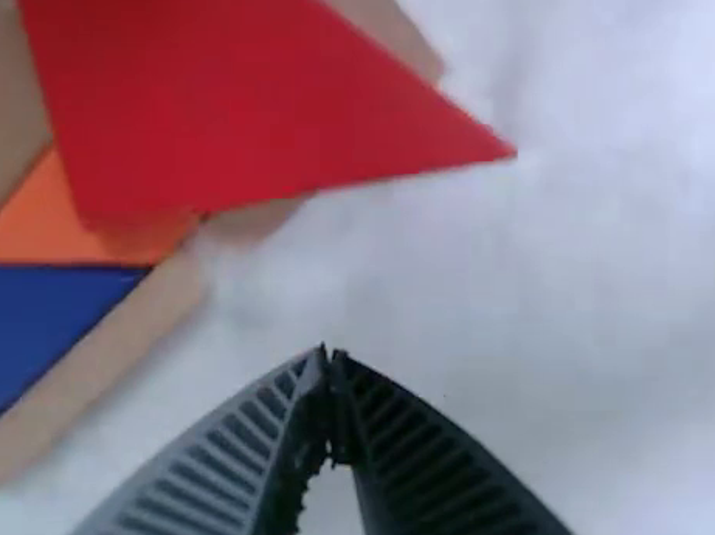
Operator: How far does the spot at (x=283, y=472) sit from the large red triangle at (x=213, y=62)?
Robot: Going straight from the large red triangle at (x=213, y=62) to the spot at (x=283, y=472) covers 2.5 inches.
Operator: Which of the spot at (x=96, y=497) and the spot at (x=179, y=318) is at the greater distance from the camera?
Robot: Checking the spot at (x=96, y=497) against the spot at (x=179, y=318), the farther from the camera turns out to be the spot at (x=96, y=497).
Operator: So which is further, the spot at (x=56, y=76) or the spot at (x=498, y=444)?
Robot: As for the spot at (x=56, y=76) and the spot at (x=498, y=444), the farther away is the spot at (x=498, y=444).
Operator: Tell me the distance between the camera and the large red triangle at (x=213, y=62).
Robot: The camera depth at the large red triangle at (x=213, y=62) is 4.4 inches.
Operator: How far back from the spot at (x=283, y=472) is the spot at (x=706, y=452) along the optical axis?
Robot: The range offset of the spot at (x=706, y=452) beyond the spot at (x=283, y=472) is 1.6 inches.
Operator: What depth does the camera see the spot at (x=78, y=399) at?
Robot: The camera sees the spot at (x=78, y=399) at a depth of 5.4 inches.
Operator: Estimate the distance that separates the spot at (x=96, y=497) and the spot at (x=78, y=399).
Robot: distance from the spot at (x=96, y=497) to the spot at (x=78, y=399) is roughly 1.1 inches
